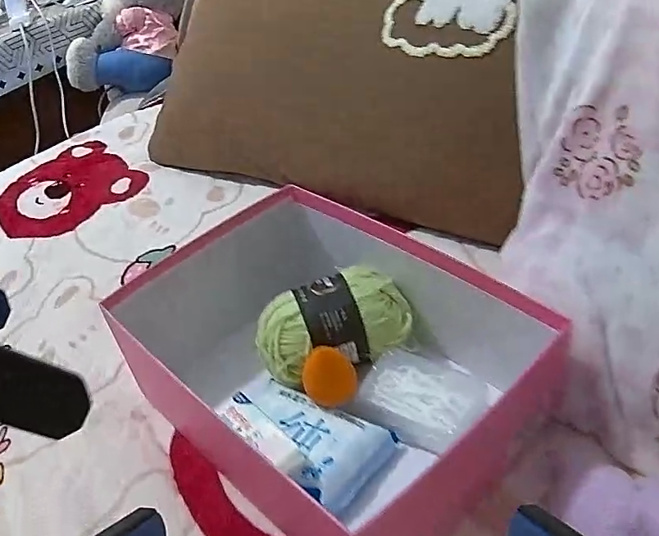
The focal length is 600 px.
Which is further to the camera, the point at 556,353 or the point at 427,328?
the point at 427,328

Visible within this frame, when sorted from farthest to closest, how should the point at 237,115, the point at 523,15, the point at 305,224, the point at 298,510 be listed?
the point at 237,115 > the point at 305,224 > the point at 523,15 > the point at 298,510

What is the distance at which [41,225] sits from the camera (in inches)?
30.04

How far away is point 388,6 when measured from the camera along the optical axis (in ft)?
1.95

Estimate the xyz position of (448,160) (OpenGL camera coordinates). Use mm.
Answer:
(111, 104, -567)

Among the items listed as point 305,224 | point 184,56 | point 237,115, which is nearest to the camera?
point 305,224

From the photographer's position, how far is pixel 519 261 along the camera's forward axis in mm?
459

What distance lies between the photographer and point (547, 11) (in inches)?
17.40

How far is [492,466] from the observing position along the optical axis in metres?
0.37

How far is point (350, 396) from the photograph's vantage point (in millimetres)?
447

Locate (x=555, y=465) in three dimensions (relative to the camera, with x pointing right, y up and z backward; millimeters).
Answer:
(166, -139, -408)

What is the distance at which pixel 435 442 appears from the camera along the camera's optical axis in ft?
1.40

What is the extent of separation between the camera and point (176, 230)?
0.72m

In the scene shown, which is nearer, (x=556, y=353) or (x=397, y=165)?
(x=556, y=353)

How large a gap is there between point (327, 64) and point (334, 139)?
8.6 centimetres

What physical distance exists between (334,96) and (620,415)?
433mm

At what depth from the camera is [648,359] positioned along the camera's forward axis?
37.2cm

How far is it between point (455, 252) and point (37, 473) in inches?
17.28

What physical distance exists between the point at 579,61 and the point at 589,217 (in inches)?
4.70

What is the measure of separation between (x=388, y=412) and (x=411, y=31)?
1.213ft

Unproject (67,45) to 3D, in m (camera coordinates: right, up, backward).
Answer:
(-0.611, 0.552, -1.300)

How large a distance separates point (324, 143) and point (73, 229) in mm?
345

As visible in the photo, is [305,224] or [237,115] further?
[237,115]
